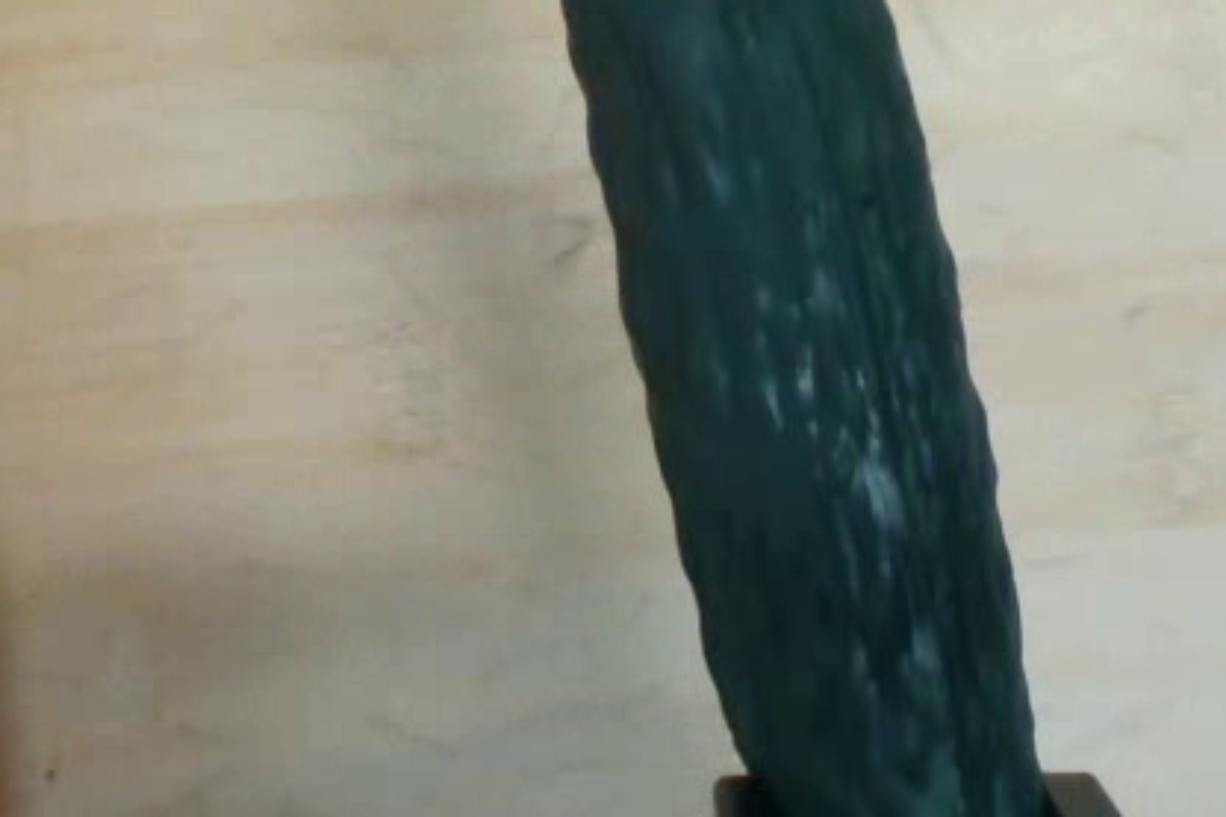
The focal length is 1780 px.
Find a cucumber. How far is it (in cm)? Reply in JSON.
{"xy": [817, 443], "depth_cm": 17.0}
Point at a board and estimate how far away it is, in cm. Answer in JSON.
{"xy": [331, 558], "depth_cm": 31.6}
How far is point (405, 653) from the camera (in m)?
0.313
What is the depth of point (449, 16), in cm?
32.5
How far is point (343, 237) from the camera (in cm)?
32.2
